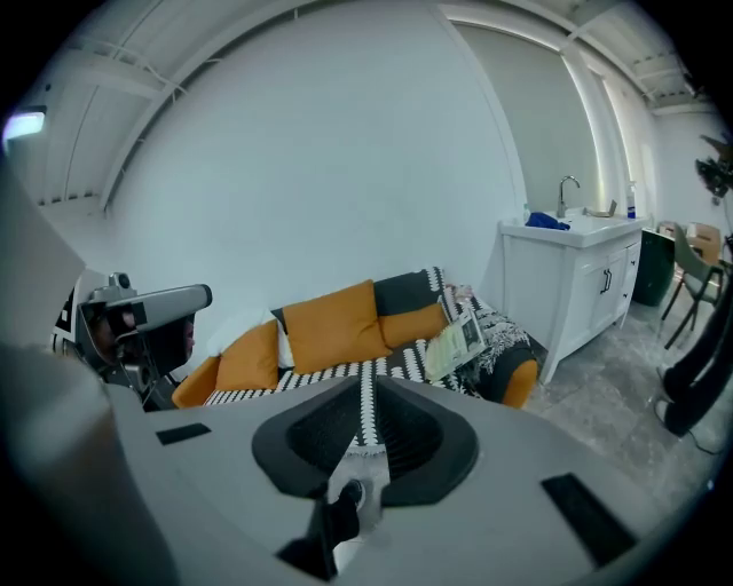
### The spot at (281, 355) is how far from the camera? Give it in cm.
87.6 cm, roughly.

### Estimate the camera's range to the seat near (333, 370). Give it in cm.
The depth is 76.6 cm.

